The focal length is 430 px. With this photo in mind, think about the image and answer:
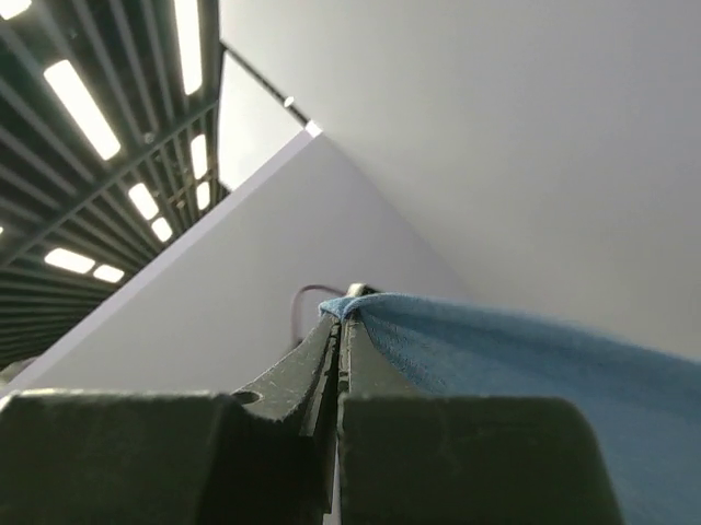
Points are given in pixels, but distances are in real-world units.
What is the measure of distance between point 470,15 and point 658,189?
313 mm

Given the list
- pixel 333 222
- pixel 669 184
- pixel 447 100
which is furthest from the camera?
pixel 333 222

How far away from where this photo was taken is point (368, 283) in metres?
1.005

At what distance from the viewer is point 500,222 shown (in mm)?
797

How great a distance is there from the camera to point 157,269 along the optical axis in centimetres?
85.9

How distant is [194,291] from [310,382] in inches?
33.80

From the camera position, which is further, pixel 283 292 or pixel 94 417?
pixel 283 292

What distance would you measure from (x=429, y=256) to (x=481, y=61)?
0.574m

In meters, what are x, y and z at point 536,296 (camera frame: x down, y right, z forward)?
(0.078, 0.376, 0.913)

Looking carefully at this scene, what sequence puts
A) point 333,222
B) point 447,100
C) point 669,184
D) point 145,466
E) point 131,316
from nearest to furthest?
1. point 145,466
2. point 669,184
3. point 447,100
4. point 131,316
5. point 333,222

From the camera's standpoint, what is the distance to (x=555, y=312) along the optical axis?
900mm

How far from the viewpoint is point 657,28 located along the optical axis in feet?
1.306

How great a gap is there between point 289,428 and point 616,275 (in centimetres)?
76.9

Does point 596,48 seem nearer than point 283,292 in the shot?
Yes

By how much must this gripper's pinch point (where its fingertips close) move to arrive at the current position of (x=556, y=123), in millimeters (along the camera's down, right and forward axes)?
(-195, 259, 400)

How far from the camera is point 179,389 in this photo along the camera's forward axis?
84.4 cm

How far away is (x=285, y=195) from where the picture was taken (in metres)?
0.951

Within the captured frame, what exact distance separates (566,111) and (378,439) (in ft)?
1.936

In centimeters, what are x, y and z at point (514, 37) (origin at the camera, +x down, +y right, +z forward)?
(-26.1, 18.1, 49.9)

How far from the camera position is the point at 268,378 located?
0.084 metres

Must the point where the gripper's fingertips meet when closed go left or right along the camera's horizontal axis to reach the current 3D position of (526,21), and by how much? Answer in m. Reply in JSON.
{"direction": "right", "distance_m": 0.191}

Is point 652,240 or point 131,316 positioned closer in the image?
point 652,240

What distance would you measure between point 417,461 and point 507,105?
2.053ft

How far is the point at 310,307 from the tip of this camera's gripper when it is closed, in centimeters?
80.0

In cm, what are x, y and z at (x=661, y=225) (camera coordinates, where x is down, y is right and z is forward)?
(-4.5, 39.7, 56.0)

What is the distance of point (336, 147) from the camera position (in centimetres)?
101.2

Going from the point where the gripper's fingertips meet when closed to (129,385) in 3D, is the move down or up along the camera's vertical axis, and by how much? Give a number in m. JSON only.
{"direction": "down", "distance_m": 0.223}
